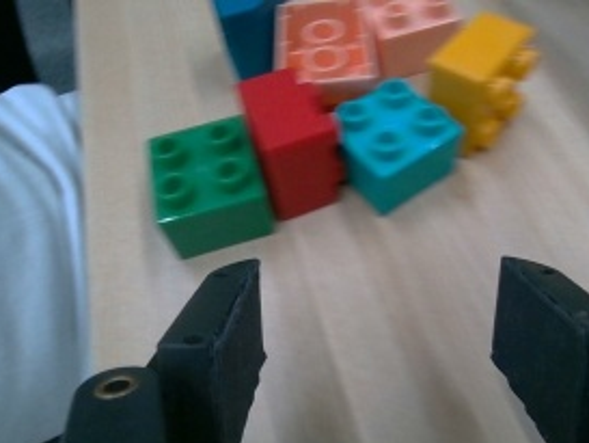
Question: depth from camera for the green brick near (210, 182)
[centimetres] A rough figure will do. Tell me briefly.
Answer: Depth: 14 centimetres.

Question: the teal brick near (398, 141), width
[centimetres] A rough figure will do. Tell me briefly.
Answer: Probably around 3 centimetres.

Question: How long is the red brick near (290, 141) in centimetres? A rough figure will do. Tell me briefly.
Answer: Around 4 centimetres, longest side.

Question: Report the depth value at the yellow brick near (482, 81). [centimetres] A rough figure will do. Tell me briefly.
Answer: Roughly 13 centimetres.

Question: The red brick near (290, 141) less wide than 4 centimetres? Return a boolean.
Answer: true

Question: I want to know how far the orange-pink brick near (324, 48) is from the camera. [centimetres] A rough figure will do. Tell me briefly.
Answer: Roughly 16 centimetres.

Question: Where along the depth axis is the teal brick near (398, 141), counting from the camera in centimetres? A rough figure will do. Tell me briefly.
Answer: It's 14 centimetres away.

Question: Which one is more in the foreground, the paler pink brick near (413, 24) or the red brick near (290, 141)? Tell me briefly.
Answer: I'd say the red brick.

